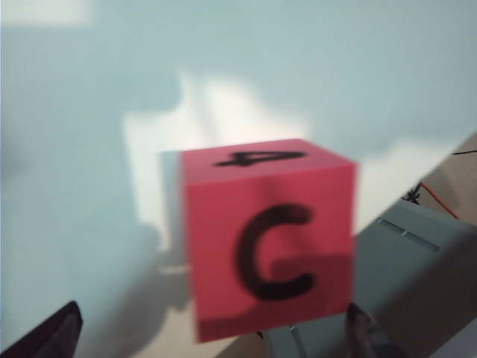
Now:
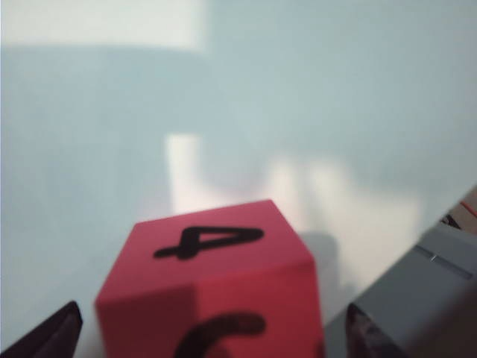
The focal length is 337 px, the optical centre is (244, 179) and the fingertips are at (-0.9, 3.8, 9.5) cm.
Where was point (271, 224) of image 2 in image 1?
[308, 150]
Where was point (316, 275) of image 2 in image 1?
[354, 177]
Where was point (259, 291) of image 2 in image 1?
[312, 187]
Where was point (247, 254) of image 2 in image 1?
[297, 163]
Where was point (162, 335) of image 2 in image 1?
[233, 217]
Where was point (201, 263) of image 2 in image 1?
[261, 167]
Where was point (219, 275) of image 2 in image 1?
[281, 172]
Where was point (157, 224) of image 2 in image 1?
[203, 151]
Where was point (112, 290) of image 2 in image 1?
[194, 180]
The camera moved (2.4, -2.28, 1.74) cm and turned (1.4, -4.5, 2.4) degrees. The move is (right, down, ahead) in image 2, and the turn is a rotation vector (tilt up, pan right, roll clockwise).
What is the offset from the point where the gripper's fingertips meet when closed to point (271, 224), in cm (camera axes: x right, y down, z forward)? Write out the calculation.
In image 1: (308, 150)
Lens distortion: small
With the camera's turn undone = (308, 150) rotated by (-1.4, 4.5, -2.4) degrees = (335, 155)
Disparity in y = 155 − 224 = -69 px
Pixels from centre = 155 − 179 = -24 px
Depth = (focal length × move down − pixels from centre × move ahead) ÷ disparity = (337 × (-2.28) − (-24) × 1.74) ÷ (-69) = (-768.36 − (-41.76)) ÷ (-69) = -726.6 ÷ (-69) = 10.5 cm
Right of the camera = (x − centre x) × depth ÷ focal length = (271 − 244) × 10.5 ÷ 337 = 0.8 cm
Down from the camera = (y − centre y) × depth ÷ focal length = (224 − 179) × 10.5 ÷ 337 = 1.4 cm
Offset = (right, down, depth) − fingertips = (0.8, 1.4, 10.5) − (-0.9, 3.8, 9.5) = (1.7, -2.4, 1.0) cm
Between the fingers? no
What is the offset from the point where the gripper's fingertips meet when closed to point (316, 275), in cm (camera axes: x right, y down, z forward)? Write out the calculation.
In image 1: (354, 177)
Lens distortion: small
With the camera's turn undone = (354, 177) rotated by (-1.4, 4.5, -2.4) degrees = (384, 180)
Disparity in y = 180 − 275 = -95 px
Pixels from centre = 180 − 179 = 1 px
Depth = (focal length × move down − pixels from centre × move ahead) ÷ disparity = (337 × (-2.28) − 1 × 1.74) ÷ (-95) = (-768.36 − 1.74) ÷ (-95) = -770.1 ÷ (-95) = 8.1 cm
Right of the camera = (x − centre x) × depth ÷ focal length = (316 − 244) × 8.1 ÷ 337 = 1.7 cm
Down from the camera = (y − centre y) × depth ÷ focal length = (275 − 179) × 8.1 ÷ 337 = 2.3 cm
Offset = (right, down, depth) − fingertips = (1.7, 2.3, 8.1) − (-0.9, 3.8, 9.5) = (2.6, -1.5, -1.4) cm
Between the fingers? no
